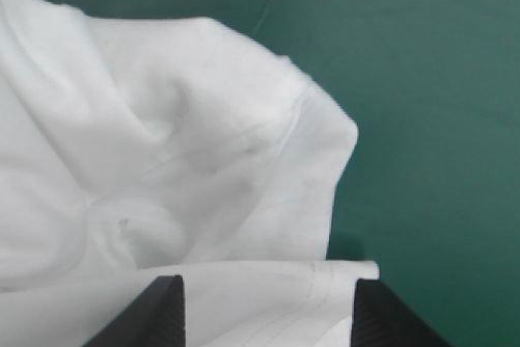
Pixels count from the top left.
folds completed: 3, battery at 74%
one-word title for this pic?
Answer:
Fabric
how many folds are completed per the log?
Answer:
3 folds
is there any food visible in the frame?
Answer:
No, there's no food in view.
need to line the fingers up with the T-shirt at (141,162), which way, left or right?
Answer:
left
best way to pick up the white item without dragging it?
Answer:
Pinch an edge and lift gently
